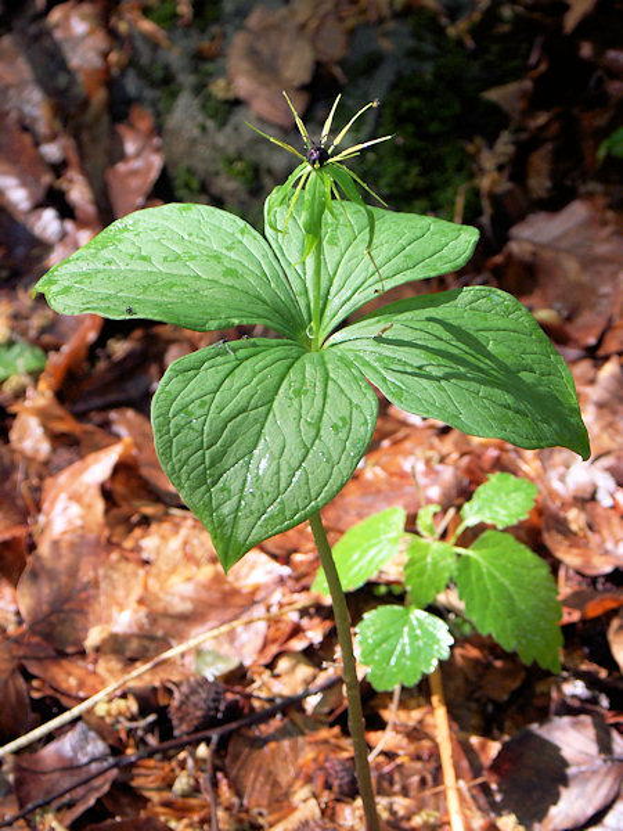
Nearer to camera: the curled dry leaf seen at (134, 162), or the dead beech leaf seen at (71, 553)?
dead beech leaf
